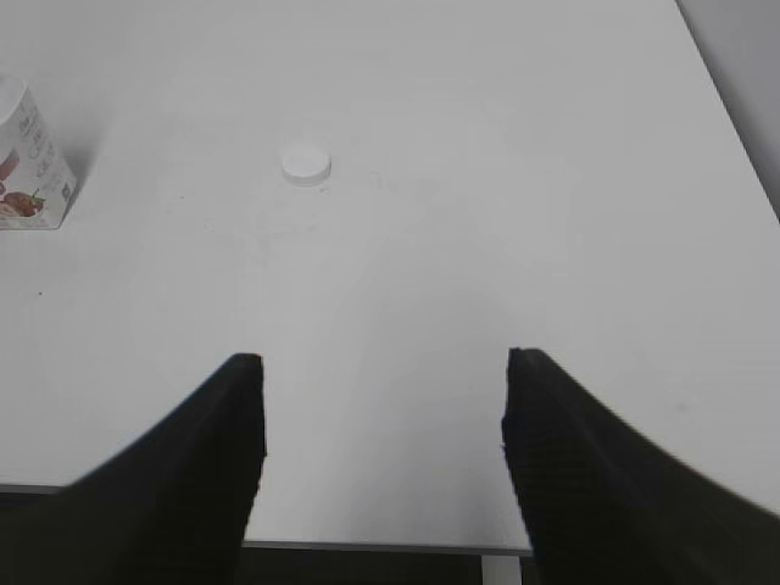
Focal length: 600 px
Q: From the tips of the fingers, how far is it to the white cap seen at (x=305, y=161), in millimeters?
A: 373
